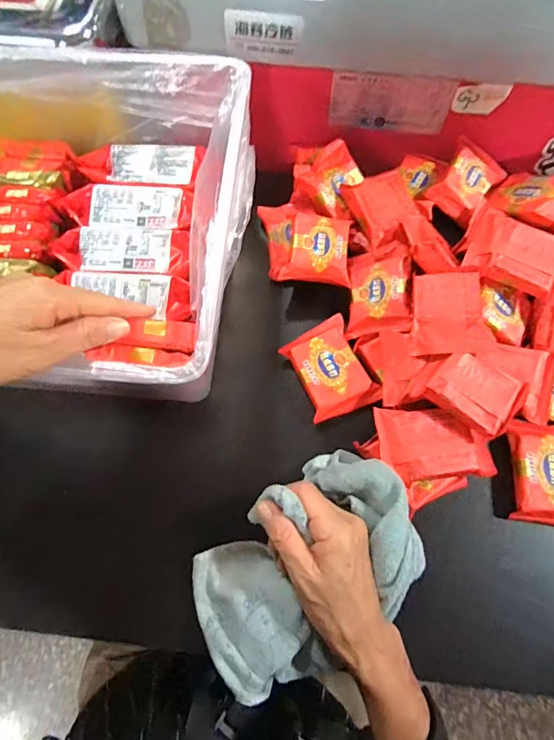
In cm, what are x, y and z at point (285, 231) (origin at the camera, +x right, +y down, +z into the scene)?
(0.9, -14.7, 45.6)

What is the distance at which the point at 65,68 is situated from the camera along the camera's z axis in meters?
0.39

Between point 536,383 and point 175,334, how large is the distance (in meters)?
0.32

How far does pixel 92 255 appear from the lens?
0.40m

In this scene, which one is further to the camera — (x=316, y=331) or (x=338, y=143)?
(x=338, y=143)

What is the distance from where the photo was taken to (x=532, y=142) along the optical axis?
0.48m

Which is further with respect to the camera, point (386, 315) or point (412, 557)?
point (386, 315)

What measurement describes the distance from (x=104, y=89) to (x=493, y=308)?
0.42 metres

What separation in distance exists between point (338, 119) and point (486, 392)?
341 mm

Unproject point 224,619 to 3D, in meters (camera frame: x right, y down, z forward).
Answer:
(-0.042, 0.199, 0.344)

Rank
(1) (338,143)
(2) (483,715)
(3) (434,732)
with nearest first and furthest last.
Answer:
(3) (434,732)
(1) (338,143)
(2) (483,715)

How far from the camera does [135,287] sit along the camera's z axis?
0.38 meters

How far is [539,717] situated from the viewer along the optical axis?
3.070 ft

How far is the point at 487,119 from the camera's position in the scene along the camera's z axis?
1.475 feet

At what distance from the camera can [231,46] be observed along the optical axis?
40.3cm

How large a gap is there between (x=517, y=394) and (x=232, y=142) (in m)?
0.32

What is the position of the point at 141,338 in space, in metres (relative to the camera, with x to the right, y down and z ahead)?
(-0.098, -0.023, 0.310)

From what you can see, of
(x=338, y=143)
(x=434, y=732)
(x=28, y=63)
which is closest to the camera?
(x=434, y=732)

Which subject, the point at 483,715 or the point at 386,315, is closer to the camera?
the point at 386,315

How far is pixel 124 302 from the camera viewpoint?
0.961 feet

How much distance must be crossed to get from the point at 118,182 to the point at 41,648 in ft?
3.44

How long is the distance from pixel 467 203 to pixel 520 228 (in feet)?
0.27

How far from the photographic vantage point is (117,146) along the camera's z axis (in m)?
0.44
